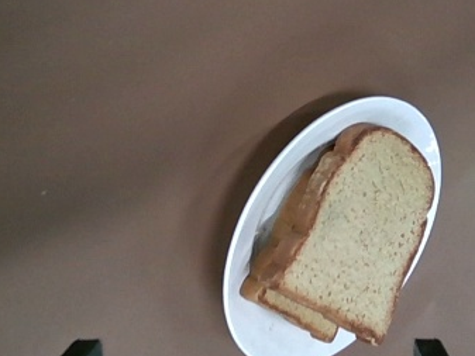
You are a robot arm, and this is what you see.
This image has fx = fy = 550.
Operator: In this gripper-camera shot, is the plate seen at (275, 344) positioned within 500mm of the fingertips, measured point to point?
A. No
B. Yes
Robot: B
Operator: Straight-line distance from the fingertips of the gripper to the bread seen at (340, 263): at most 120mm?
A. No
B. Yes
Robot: A
